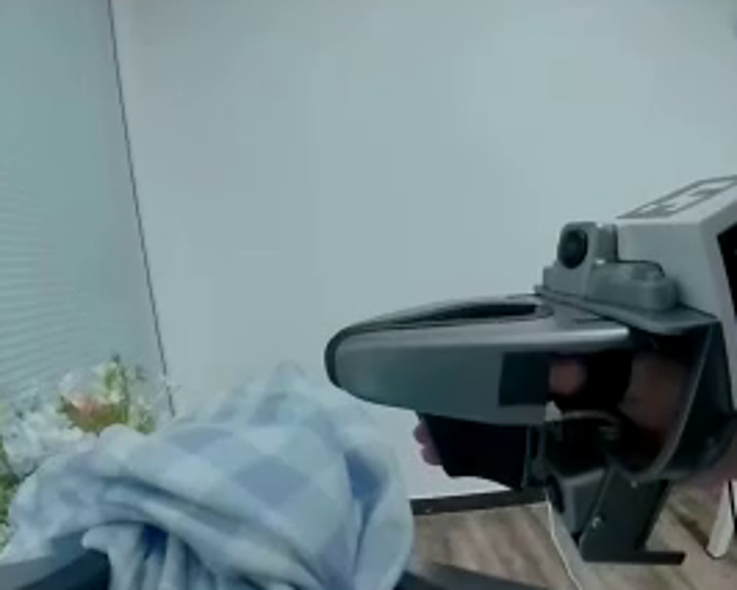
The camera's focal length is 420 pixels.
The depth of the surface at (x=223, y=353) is 4.0 feet.
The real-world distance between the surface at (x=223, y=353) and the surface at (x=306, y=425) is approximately 4.0 feet.
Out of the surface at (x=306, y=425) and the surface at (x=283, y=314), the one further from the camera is the surface at (x=283, y=314).
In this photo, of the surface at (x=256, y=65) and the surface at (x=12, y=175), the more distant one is the surface at (x=256, y=65).
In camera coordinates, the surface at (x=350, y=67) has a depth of 4.2 feet.
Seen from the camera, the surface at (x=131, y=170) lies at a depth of 3.7 feet.
